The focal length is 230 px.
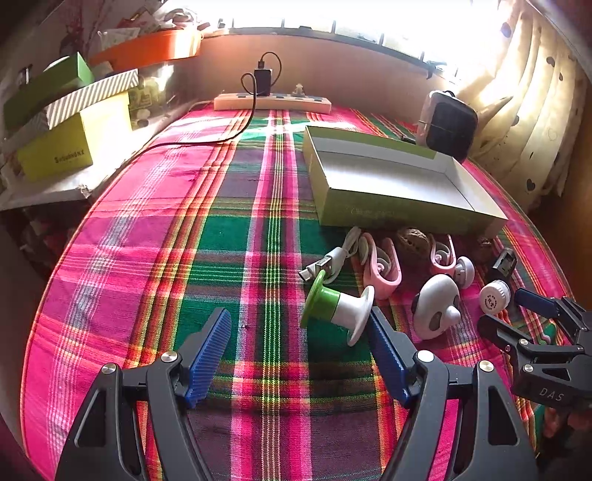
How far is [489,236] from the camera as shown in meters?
0.199

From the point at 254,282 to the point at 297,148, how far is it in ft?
0.684

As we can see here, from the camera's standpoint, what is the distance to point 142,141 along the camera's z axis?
0.948ft

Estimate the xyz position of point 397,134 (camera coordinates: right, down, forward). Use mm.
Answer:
(222, -257, 418)

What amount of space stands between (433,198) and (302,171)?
16.4 centimetres

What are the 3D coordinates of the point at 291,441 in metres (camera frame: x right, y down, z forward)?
(-0.002, 0.092, 0.083)

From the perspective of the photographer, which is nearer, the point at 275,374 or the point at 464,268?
the point at 275,374

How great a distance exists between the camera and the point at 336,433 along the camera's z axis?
0.087 meters

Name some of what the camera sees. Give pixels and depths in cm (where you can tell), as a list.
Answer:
- orange tray [148, 46]
- USB cable [329, 263]
- green-and-white spool [337, 307]: 10.5 cm

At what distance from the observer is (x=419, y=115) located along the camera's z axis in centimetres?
54.0

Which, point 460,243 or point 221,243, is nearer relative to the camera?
point 221,243

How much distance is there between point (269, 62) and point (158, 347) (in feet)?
2.200

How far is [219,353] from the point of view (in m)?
0.092

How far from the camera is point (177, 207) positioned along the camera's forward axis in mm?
181

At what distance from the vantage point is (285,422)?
90 mm

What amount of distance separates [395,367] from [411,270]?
110 mm

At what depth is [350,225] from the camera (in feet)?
0.592

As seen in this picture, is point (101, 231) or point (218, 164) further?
point (218, 164)
